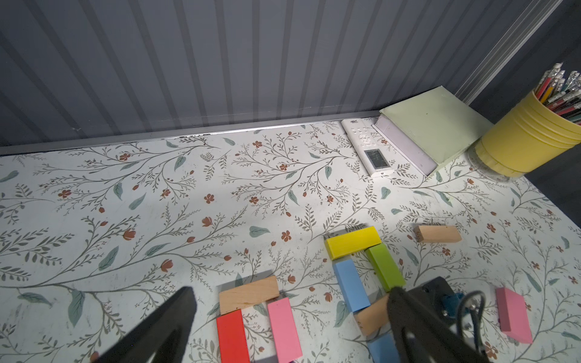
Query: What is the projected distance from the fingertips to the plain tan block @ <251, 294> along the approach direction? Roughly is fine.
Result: 111 mm.
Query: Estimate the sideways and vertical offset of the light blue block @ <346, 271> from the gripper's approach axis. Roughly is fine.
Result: You'd move 81 mm right and 156 mm down.
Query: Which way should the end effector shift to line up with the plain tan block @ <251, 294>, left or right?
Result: For the plain tan block @ <251, 294>, it's left.
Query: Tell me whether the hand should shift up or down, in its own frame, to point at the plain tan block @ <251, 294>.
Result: You'd move down.
